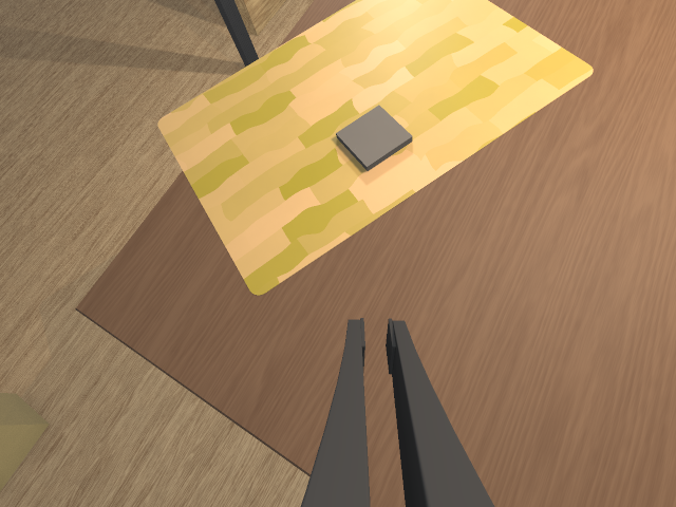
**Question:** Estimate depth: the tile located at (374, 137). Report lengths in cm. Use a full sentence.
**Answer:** The estimated depth of the tile located at (374, 137) from the camera is 37.8 cm.

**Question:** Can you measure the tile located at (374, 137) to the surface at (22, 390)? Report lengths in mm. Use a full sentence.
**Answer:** The distance from the tile located at (374, 137) to the surface at (22, 390) is 1557 mm.

